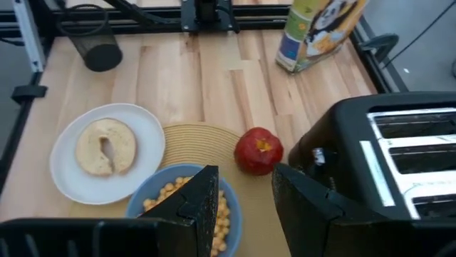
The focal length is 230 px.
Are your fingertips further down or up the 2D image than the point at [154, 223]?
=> Up
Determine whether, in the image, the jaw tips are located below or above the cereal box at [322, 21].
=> Below
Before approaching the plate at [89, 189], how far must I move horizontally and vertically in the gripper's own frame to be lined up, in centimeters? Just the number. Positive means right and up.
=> [-23.2, -16.4]
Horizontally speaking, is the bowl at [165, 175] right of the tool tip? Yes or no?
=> No
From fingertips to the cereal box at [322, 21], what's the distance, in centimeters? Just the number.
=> 42.3
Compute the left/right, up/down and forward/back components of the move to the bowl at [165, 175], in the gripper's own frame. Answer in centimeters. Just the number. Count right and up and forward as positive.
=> [-9.9, -12.6, 19.7]
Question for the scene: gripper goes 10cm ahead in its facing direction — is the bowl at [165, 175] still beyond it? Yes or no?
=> Yes
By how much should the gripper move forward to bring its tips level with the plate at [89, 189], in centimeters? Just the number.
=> 21.6
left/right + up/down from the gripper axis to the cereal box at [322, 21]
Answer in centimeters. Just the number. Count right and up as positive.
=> [16.9, 9.6]
